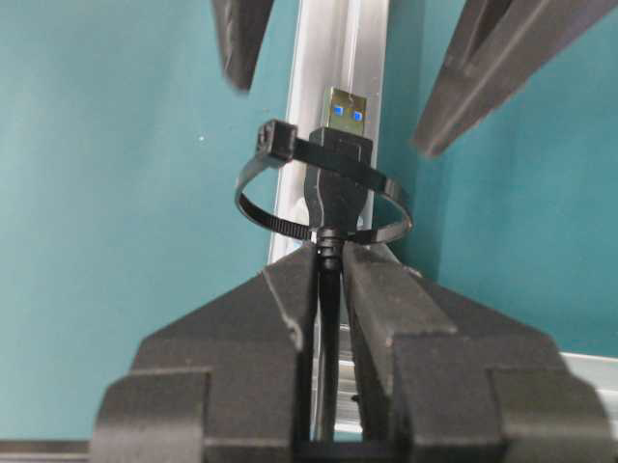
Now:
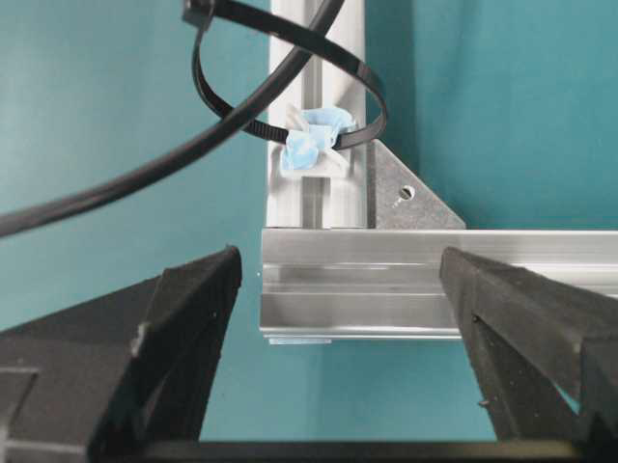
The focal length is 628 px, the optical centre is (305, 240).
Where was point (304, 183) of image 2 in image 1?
hidden
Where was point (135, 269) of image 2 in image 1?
[121, 334]
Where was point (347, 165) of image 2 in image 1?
hidden
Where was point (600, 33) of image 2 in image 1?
[589, 154]
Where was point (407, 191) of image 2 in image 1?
hidden
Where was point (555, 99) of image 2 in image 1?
[544, 213]
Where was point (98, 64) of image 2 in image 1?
[107, 118]
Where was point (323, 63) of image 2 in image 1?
hidden
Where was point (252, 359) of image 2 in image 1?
hidden
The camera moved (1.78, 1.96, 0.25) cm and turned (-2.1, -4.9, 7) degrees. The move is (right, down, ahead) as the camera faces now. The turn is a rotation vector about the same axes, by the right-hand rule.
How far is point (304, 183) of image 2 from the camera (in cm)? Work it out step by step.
Same point in image 1: hidden, so can't triangulate
Depth ≈ 18.3 cm
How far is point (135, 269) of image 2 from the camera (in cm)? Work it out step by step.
Same point in image 1: (121, 334)
Lens distortion: small
With the camera's turn undone = (121, 334) rotated by (2.1, 4.9, -7) degrees = (190, 327)
Shift in y = 327 - 269 = 58 px
Pixels from centre = 327 - 240 = 87 px
Depth = (focal length × move down - pixels from centre × move ahead) / shift = (628 × 1.96 - 87 × 0.25) / 58 = (1230.88 - 21.75) / 58 = 1209.13 / 58 = 20.8 cm
